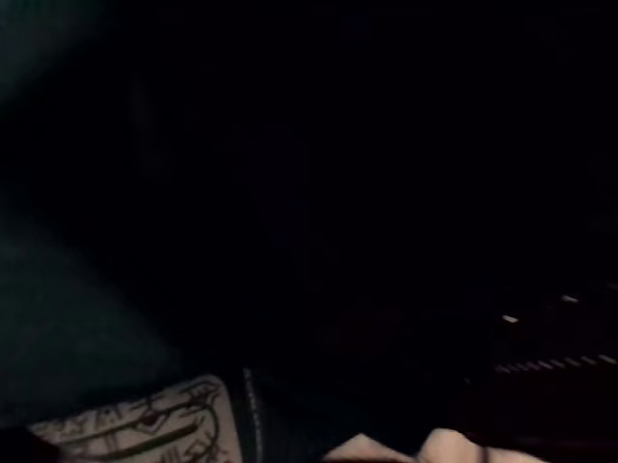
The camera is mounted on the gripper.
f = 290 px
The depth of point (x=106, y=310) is 2.4 inches.
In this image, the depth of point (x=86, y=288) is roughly 2.6 inches.
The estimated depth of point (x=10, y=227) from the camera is 2.9 inches.
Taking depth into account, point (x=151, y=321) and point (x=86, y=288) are 0.8 inches apart.
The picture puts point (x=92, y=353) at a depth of 2.3 inches.
